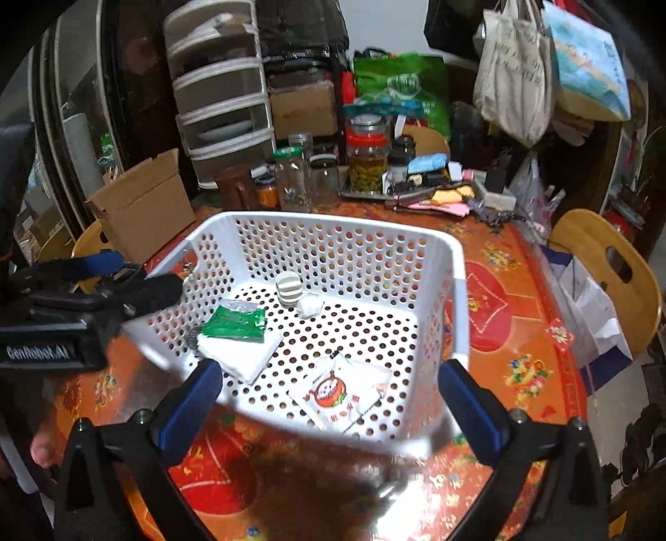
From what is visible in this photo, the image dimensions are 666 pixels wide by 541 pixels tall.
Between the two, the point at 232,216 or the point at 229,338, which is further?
the point at 232,216

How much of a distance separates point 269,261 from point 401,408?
0.250 meters

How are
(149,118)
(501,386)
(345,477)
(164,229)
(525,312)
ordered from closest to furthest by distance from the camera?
(345,477)
(501,386)
(525,312)
(164,229)
(149,118)

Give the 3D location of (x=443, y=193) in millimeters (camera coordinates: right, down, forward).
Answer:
(243, -199, 486)

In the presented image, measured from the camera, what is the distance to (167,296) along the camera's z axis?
0.115 metres

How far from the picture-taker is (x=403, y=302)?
0.309 meters

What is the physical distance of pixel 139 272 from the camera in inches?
16.56

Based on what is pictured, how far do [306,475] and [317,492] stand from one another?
0.83 inches

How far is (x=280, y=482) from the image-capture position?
0.627 feet

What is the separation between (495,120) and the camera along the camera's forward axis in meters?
0.498

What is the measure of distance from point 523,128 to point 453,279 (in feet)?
2.121

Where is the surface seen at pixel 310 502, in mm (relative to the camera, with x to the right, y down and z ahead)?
(-18, 202, 175)

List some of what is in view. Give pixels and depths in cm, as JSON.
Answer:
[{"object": "white folded cloth", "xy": [242, 354], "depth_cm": 25.5}, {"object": "red floral table", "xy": [520, 333], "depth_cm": 27.7}]

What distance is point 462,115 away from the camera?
765 millimetres

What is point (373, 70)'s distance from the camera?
0.739 metres

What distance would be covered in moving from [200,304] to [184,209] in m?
0.364

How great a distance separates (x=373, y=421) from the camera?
0.221 meters

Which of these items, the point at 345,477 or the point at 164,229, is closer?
the point at 345,477
